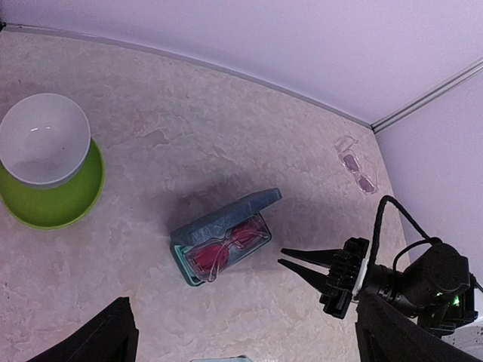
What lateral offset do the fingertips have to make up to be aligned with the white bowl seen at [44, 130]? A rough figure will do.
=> 25 cm left
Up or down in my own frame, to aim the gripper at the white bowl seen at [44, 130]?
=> up
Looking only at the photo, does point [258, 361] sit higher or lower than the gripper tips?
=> lower
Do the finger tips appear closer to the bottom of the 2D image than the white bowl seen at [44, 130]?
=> yes
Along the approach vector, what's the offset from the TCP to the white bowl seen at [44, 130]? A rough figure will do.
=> approx. 21 cm
